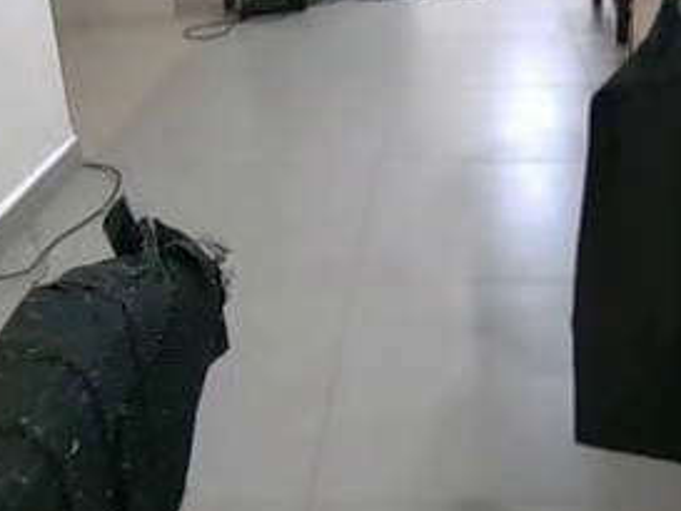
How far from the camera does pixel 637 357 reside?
85.3 centimetres

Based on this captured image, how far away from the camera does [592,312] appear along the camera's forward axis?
0.882 metres

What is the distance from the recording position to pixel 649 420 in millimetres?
887

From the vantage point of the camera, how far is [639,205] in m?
0.790

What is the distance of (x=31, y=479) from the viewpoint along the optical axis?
7.0 cm

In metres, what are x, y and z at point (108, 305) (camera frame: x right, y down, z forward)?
(-0.019, 0.004, 0.087)

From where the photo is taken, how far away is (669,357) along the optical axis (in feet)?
2.731

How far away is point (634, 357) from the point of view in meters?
0.856

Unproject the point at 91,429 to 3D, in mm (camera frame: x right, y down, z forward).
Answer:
(-18, 12, 77)

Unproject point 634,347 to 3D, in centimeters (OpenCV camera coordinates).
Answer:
(25.0, 7.9, 85.2)

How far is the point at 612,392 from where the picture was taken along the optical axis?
899 mm

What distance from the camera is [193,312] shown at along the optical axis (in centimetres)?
9.9
